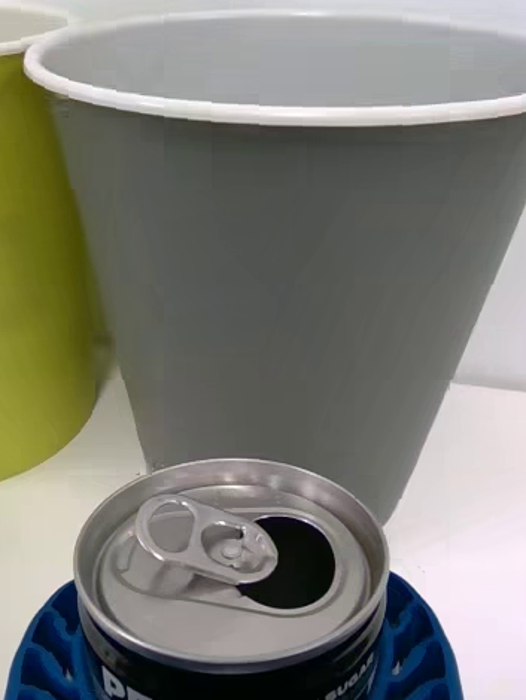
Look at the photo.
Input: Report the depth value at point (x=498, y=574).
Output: 0.304 meters
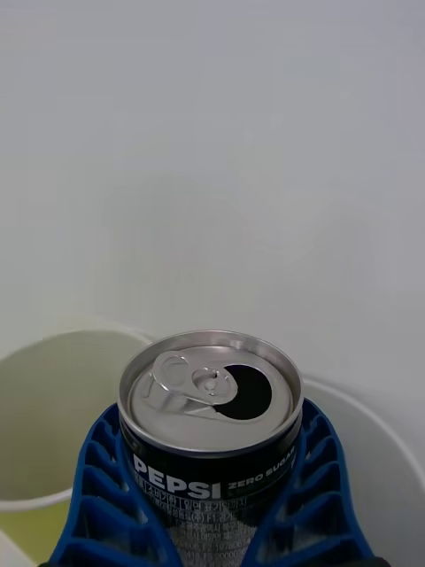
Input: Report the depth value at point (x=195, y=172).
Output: 0.292 meters
